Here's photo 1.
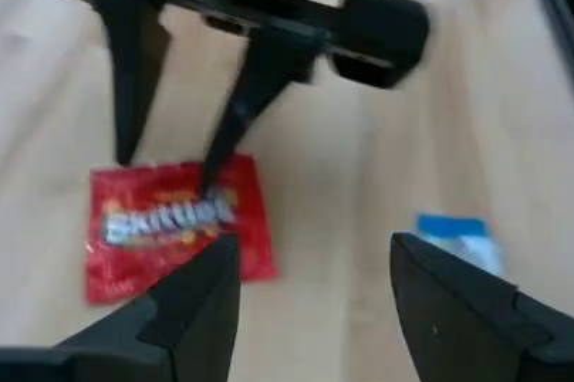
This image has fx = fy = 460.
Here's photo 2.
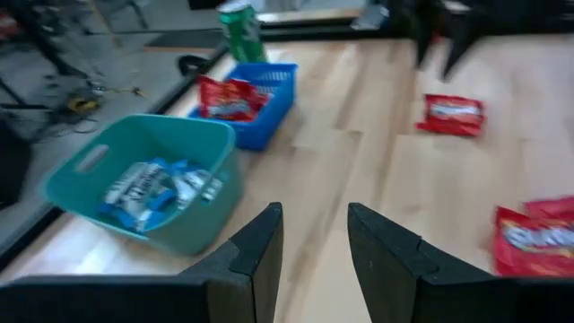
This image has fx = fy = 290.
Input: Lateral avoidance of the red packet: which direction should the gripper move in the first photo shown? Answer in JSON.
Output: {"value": "right"}
